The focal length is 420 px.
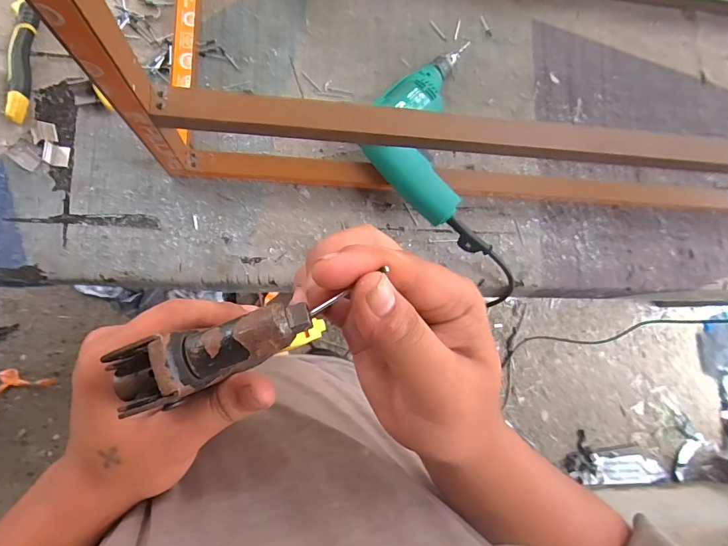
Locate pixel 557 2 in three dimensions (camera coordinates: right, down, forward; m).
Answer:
(0.271, -0.383, 0.624)

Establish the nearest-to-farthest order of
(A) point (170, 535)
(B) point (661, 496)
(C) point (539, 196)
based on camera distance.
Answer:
(A) point (170, 535)
(C) point (539, 196)
(B) point (661, 496)

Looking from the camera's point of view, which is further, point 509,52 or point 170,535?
point 509,52

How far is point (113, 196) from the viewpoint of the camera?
471 mm

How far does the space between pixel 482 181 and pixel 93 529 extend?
530 mm

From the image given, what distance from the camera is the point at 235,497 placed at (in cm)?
21.2

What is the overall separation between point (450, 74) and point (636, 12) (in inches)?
11.81

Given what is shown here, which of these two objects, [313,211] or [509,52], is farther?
[509,52]

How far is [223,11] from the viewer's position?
0.52 meters

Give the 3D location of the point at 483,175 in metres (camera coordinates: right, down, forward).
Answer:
(0.154, -0.128, 0.569)

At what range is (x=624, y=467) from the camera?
148.7 centimetres

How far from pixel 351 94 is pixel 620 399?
148.9 centimetres

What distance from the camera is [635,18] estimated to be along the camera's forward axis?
2.056ft

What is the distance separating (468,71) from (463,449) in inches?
21.01

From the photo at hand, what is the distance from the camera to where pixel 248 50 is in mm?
520

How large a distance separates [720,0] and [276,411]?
816 millimetres

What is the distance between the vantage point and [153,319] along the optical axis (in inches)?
7.75

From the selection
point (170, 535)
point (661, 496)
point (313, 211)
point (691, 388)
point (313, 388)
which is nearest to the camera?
point (170, 535)

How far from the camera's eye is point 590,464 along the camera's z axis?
145.8 centimetres

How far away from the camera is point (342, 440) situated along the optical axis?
0.26 metres

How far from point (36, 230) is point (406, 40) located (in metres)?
0.51

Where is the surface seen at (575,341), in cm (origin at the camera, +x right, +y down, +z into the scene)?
(70.9, 23.3, 149.6)

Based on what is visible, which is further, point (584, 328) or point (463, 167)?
point (584, 328)
